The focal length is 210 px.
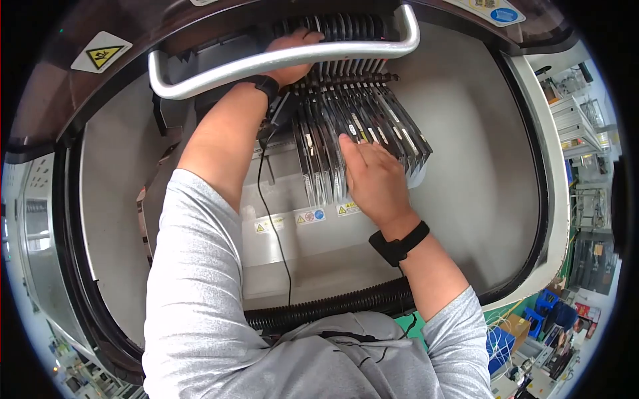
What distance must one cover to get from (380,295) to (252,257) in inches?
16.90

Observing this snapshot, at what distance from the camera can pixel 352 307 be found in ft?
1.47

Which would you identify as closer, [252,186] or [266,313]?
[266,313]

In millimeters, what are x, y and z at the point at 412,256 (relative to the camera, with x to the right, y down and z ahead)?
(145, 74, 277)

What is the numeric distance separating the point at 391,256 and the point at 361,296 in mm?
201

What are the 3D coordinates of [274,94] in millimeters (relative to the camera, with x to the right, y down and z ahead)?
(-64, -177, 281)

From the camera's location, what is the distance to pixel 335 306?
0.46 m

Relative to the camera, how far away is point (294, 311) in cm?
45.7

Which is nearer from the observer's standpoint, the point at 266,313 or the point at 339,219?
the point at 266,313

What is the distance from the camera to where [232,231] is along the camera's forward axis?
21.1 cm

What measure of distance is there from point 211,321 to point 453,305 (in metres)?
0.31

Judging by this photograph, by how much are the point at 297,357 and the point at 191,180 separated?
242 mm

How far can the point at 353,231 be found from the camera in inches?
23.62

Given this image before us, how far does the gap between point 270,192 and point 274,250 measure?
194 mm

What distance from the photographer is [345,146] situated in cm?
28.4

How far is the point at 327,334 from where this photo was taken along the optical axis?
0.34 m

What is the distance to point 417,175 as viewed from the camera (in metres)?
0.40

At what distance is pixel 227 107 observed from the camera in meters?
0.22

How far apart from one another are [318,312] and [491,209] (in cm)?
45.5

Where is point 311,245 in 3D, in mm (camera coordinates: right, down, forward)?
(-10, 115, 619)
